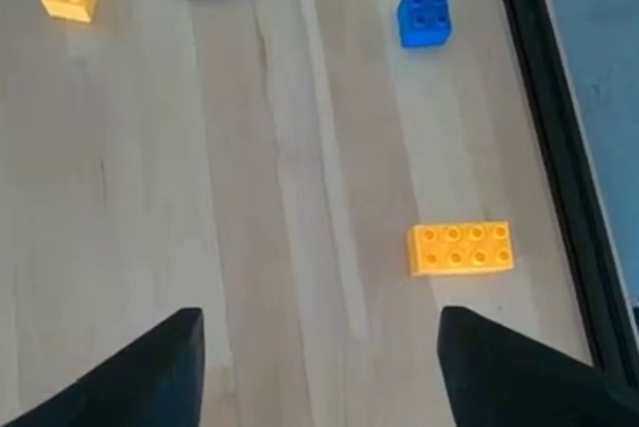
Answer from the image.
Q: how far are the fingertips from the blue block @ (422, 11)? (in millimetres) 375mm
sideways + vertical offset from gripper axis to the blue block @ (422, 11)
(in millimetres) right: 110mm; up: 72mm
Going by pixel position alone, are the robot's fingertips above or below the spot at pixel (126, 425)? above
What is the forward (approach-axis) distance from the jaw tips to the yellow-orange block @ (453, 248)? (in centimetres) 25.6cm
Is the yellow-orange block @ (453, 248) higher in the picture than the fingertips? yes
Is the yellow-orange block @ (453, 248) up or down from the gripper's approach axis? down
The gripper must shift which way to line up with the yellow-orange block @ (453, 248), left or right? right
